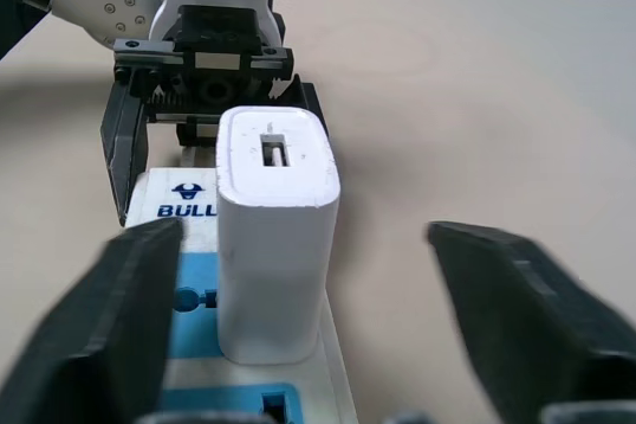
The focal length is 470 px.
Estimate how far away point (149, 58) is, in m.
0.191
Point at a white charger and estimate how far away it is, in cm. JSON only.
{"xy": [268, 235], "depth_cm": 9.5}
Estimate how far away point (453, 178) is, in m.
0.239
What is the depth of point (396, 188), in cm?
22.8
